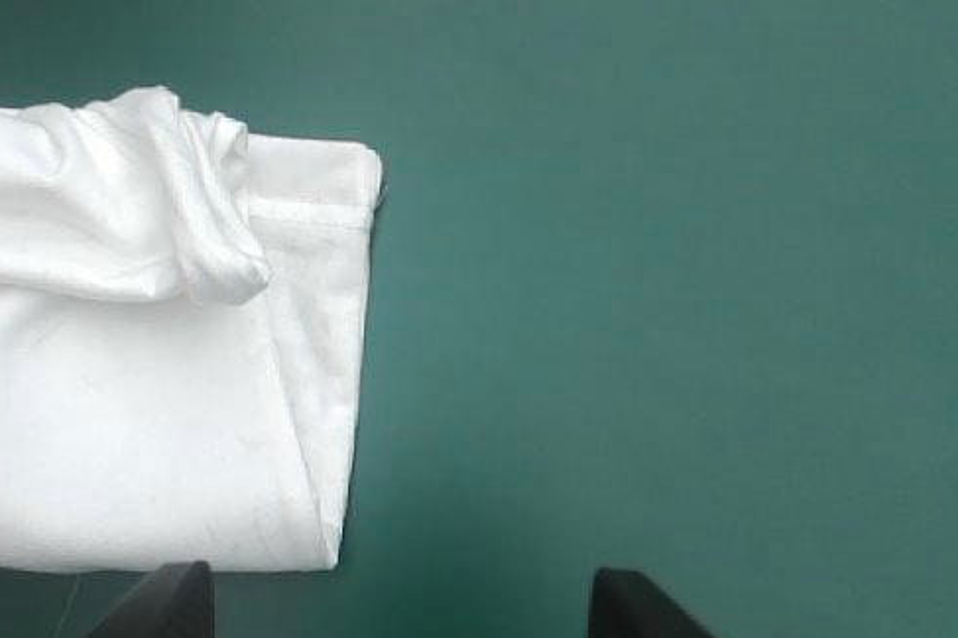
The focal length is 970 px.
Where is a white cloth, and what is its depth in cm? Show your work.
Pixel: (61, 331)
Edge pixels: (71, 109), (71, 570)
Size in the image = 570 - 109 = 461 px
Actual size ≈ 12.9 cm
Depth = focal length * actual size / size in the image = 970 * 12.9 / 461 = 27.1 cm
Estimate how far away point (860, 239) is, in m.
0.27
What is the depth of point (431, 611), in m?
0.26
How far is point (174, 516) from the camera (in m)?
0.27
